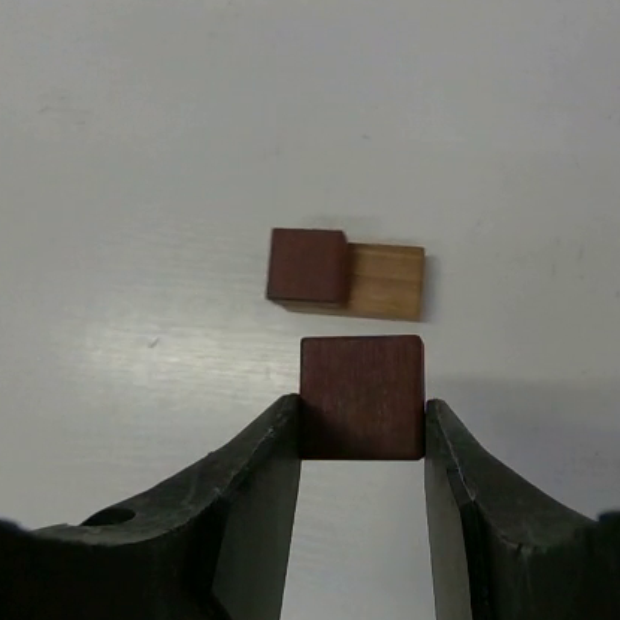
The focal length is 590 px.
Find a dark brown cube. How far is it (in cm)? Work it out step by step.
Pixel: (362, 398)
Edges: (301, 398), (425, 398)
Apparent size = 425 - 301 = 124 px
Actual size ≈ 3.0 cm
Depth = focal length × actual size / apparent size = 590 × 3.0 / 124 = 14.3 cm
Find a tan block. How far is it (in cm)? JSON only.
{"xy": [387, 280], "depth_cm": 24.5}
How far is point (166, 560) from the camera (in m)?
0.059
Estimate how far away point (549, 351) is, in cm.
25.0
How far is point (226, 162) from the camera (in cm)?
27.2
